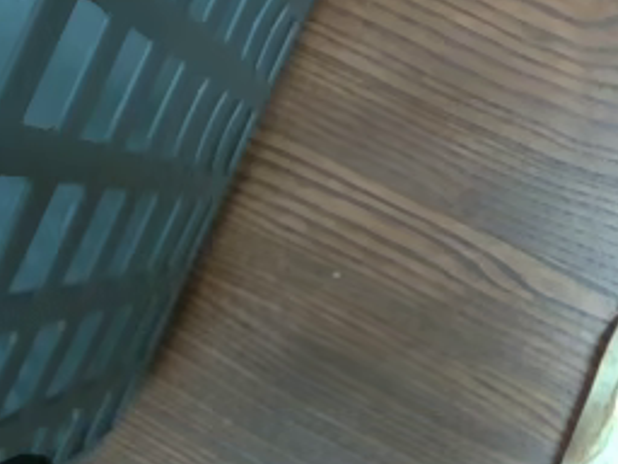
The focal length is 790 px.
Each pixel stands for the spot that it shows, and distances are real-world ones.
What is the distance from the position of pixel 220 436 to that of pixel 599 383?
161mm

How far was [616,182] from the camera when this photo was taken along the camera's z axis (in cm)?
31.0

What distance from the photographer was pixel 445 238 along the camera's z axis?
326 millimetres

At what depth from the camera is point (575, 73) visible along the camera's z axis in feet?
1.033

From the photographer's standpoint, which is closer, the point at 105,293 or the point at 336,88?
the point at 105,293

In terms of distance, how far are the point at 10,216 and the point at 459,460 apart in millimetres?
213

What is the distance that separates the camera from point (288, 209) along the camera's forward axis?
0.342m

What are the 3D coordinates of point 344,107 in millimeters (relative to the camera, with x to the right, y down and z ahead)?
(16, -53, 337)

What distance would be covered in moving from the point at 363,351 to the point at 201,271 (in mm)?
78

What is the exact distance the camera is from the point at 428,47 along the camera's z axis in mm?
330

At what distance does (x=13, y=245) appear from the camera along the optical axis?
0.616 feet

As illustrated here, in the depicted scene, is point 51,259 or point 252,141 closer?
point 51,259

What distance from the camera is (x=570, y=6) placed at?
0.316m

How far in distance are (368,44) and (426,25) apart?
26 mm

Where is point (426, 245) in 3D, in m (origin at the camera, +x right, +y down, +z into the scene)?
(0.050, 0.006, 0.328)

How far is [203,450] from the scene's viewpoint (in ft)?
1.141

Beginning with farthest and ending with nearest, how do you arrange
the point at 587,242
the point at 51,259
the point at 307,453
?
the point at 307,453, the point at 587,242, the point at 51,259

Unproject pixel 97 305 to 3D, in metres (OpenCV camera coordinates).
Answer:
(-0.063, 0.022, 0.255)

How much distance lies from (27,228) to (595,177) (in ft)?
0.719

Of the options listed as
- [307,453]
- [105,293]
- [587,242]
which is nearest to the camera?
[105,293]

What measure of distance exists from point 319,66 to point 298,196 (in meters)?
0.057

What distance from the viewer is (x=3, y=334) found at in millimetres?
202

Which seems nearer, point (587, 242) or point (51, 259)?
point (51, 259)
